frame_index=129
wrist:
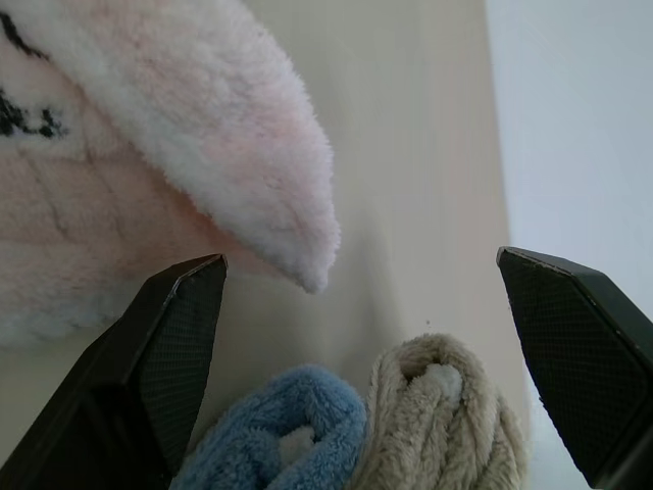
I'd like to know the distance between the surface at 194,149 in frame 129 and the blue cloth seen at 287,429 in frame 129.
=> 7.2 centimetres
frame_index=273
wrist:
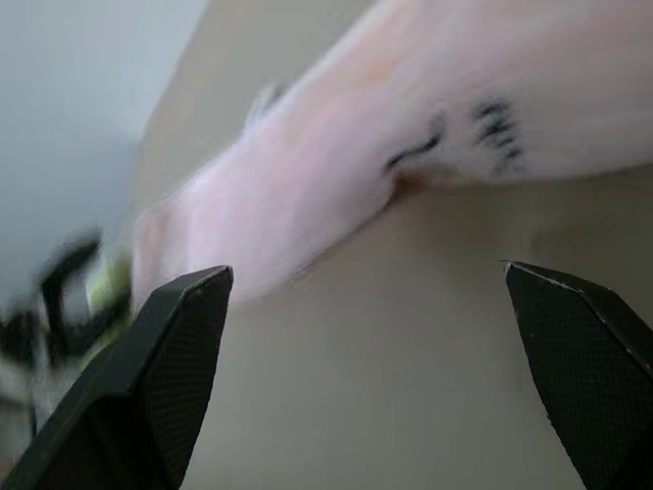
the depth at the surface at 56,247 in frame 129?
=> 7.7 centimetres
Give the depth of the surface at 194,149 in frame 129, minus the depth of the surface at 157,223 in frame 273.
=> -29.6 centimetres
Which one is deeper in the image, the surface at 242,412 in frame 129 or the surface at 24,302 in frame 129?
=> The surface at 242,412 in frame 129
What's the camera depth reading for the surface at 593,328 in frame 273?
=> 6.7 centimetres
